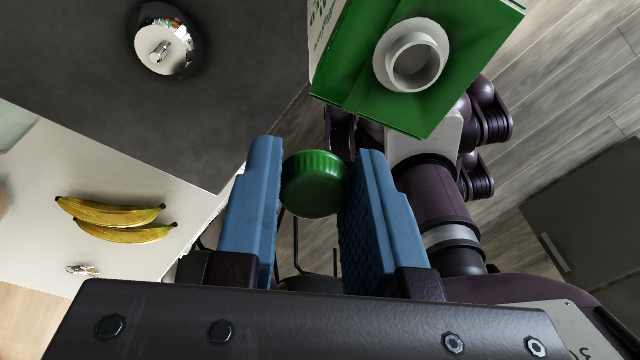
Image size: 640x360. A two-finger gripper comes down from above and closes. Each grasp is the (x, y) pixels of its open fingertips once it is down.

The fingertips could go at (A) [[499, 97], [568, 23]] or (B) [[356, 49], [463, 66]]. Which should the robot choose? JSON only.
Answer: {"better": "B", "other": "misses"}

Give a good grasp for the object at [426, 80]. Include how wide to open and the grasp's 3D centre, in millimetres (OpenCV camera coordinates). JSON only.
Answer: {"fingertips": [[365, 88], [461, 23]], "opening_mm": 44, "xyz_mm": [38, -51, 141]}

